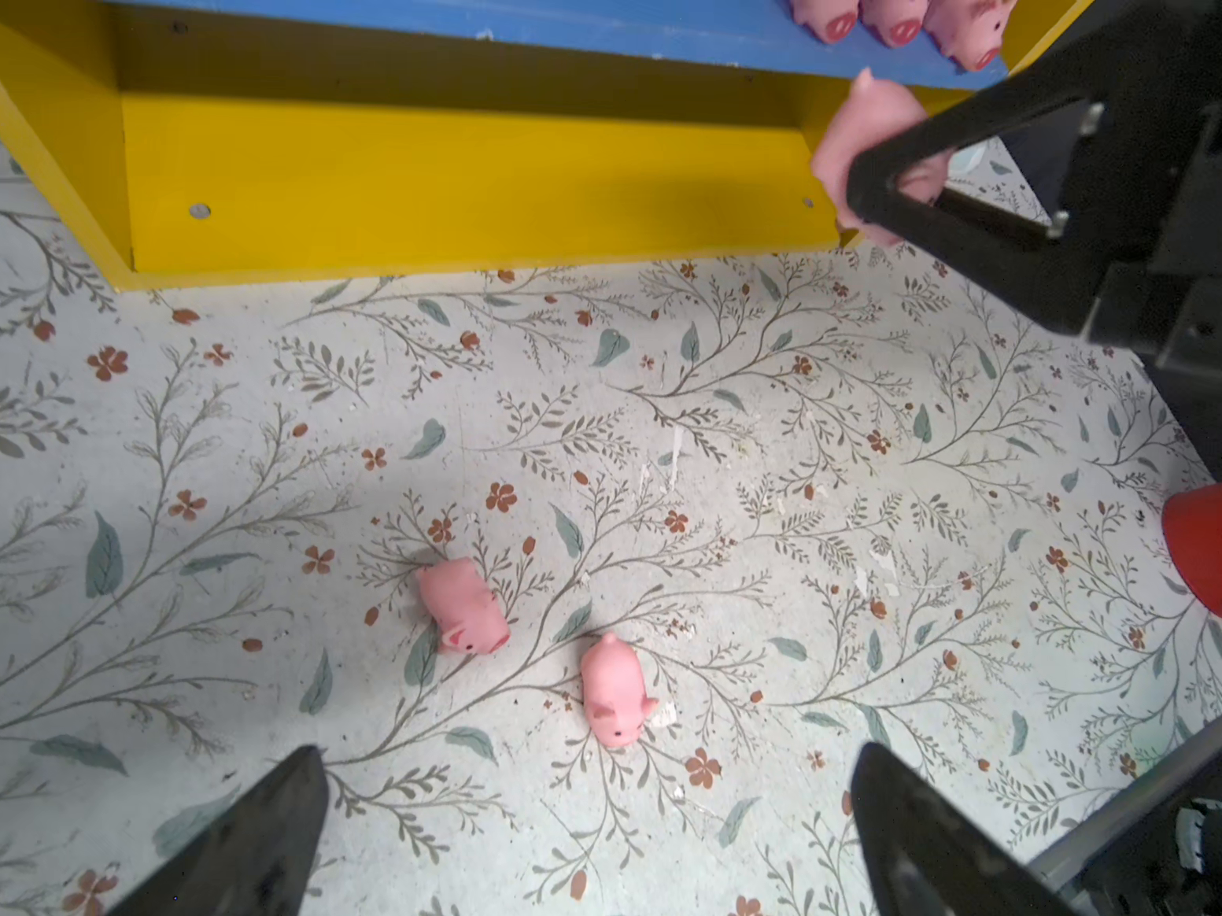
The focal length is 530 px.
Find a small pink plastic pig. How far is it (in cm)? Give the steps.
Location: (616, 703)
Edge pixels: (584, 704), (643, 676)
Size in pixels = √((643 − 584)² + (704 − 676)²) = 65 px
Actual size ≈ 3.0 cm
Depth = focal length × actual size ÷ size in pixels = 530 × 3.0 ÷ 65 = 24.5 cm
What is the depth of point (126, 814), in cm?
20.5
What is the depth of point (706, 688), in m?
0.288
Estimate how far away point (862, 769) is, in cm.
9.2
